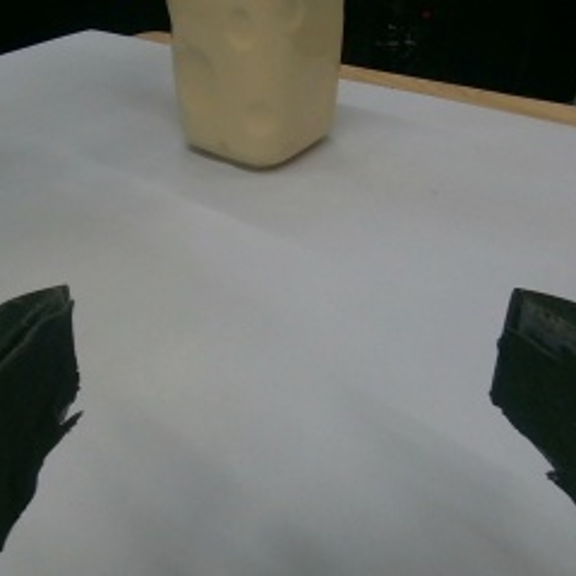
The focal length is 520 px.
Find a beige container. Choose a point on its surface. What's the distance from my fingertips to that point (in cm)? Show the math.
Where the fingertips would meet: pixel (273, 318), depth ≈ 11.2 cm
Beige container: pixel (255, 46), depth ≈ 26.9 cm
Forward = object depth - fingertip depth = 26.9 - 11.2 = 15.7 cm
Right of the fingertips ≈ 0.3 cm
Down from the fingertips ≈ -13.1 cm
Distance = √(forward² + right² + down²) = √(15.7² + 0.3² + (-13.1)²) = 20.4 cm
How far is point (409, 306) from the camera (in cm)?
22.1
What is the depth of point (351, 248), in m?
0.256
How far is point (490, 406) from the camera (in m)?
0.179
